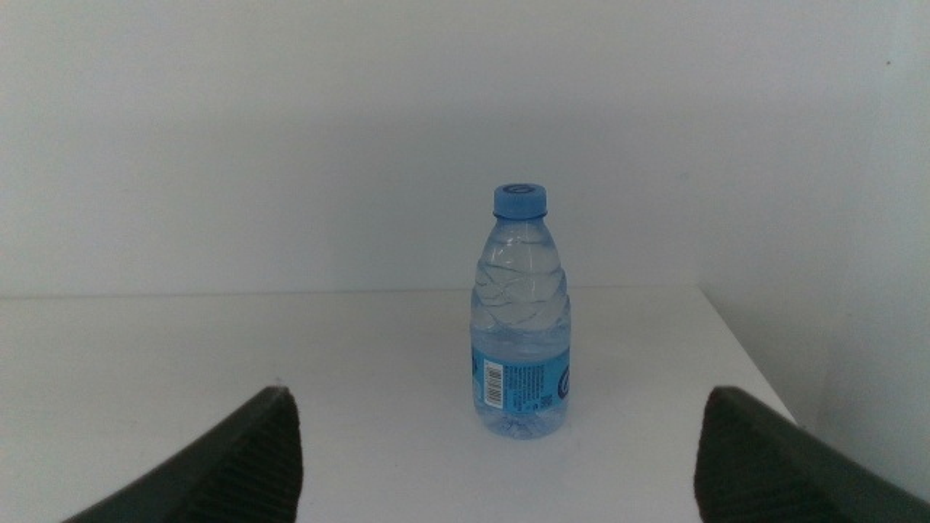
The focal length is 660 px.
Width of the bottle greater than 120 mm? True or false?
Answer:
False
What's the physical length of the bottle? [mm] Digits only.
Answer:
162
